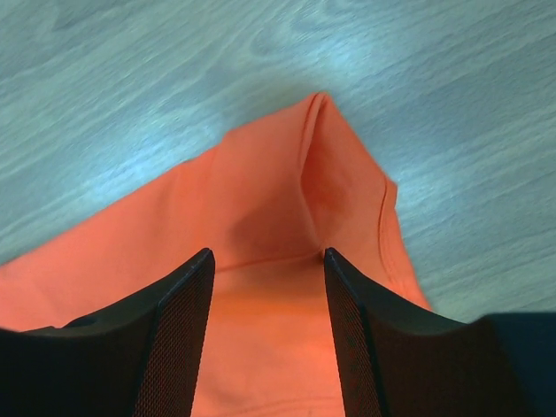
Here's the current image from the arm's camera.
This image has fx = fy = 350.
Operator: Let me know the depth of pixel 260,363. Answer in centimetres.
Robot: It's roughly 21.5cm from the lens.
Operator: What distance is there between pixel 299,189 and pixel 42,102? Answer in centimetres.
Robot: Approximately 14.5cm.
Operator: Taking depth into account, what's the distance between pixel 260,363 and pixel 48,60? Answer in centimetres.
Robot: approx 20.7cm
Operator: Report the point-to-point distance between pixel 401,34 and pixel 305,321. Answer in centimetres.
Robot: roughly 16.2cm
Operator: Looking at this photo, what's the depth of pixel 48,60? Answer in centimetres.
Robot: It's about 17.8cm away.
